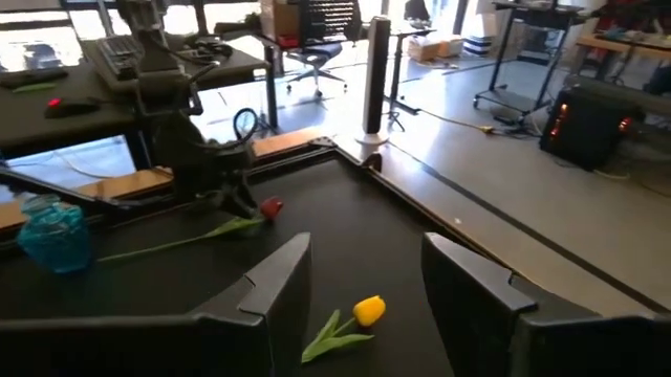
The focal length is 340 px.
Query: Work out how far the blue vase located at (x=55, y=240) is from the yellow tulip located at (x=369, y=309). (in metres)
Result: Approx. 0.489m.
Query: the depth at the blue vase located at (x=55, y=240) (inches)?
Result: Approx. 20.3in.
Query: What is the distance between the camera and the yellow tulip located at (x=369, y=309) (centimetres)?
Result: Approx. 48.6cm.
